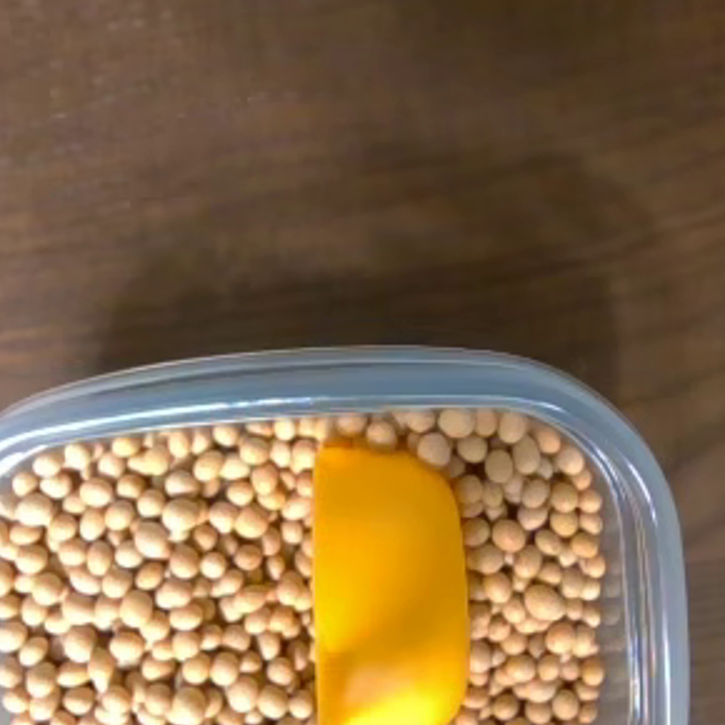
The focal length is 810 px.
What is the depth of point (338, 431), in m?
0.174
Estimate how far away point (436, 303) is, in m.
0.227
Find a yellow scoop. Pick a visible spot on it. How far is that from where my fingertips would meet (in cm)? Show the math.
Where the fingertips would meet: at (360, 701), depth: about 9.5 cm
Yellow scoop: at (388, 546), depth: about 16.6 cm
Forward = object depth - fingertip depth = 16.6 - 9.5 = 7.1 cm
Right of the fingertips: about 0.6 cm
Down from the fingertips: about -0.6 cm
Total distance = sqrt(forward^2 + right^2 + down^2) = sqrt(7.1^2 + 0.6^2 + (-0.6)^2) = 7.2 cm
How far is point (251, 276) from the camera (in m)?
0.227
